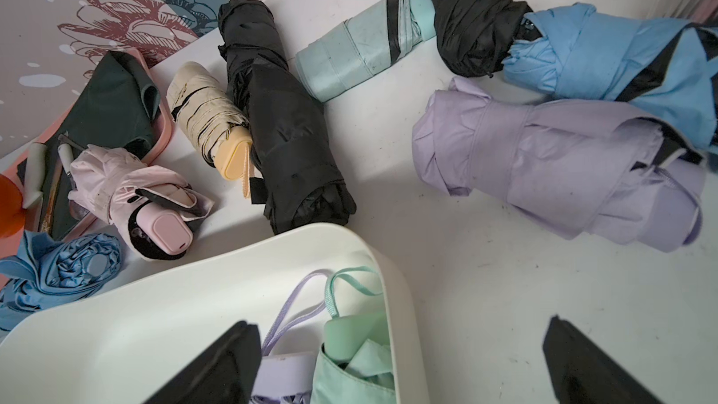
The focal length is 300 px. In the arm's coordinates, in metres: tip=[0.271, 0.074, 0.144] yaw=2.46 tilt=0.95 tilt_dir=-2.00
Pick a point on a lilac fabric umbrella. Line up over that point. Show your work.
Lilac fabric umbrella: at (594, 168)
Going straight down, the gripper lands at: (463, 325)
Offset right in the image ~ 0.088 m
Offset up in the image ~ 0.077 m
Image right, in the arm's axes = (cos(yaw), sin(yaw)) = (cos(2.46), sin(2.46)) = (-0.777, 0.630)
Image up, in the arm's axes = (-sin(yaw), cos(yaw)) = (-0.630, -0.777)
Move = offset right * image right + offset up * image up = 0.088 * (-0.777, 0.630) + 0.077 * (-0.630, -0.777) = (-0.117, -0.004) m
New position = tip + move = (0.271, 0.074) + (-0.117, -0.004) = (0.154, 0.070) m
Length of the move = sqrt((-0.117)**2 + (-0.004)**2) = 0.117 m
Lined up already (within 0.02 m)? 0.117 >= 0.02, so no
